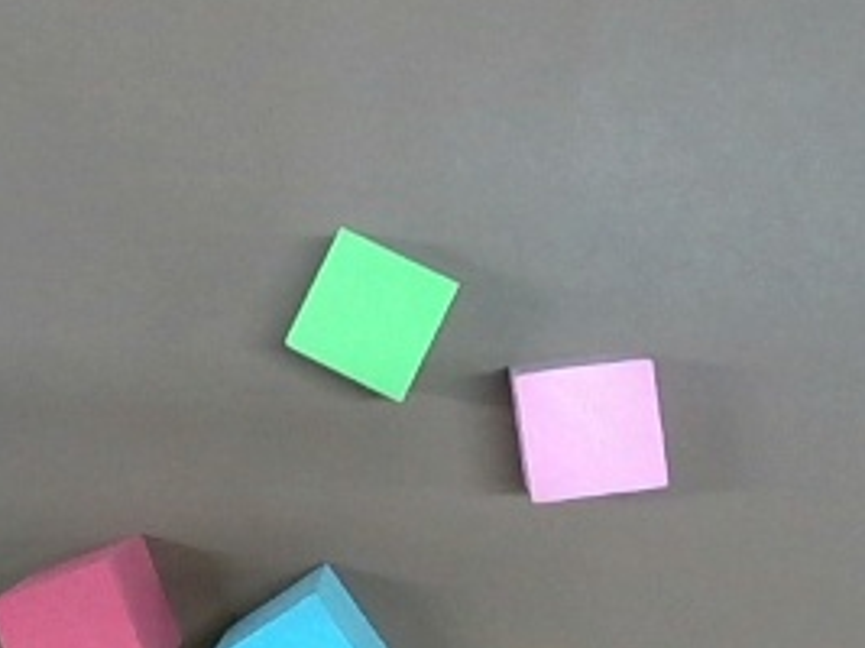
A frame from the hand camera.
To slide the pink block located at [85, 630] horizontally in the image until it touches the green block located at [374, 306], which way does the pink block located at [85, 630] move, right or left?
right
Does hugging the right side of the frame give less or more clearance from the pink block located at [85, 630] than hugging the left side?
more
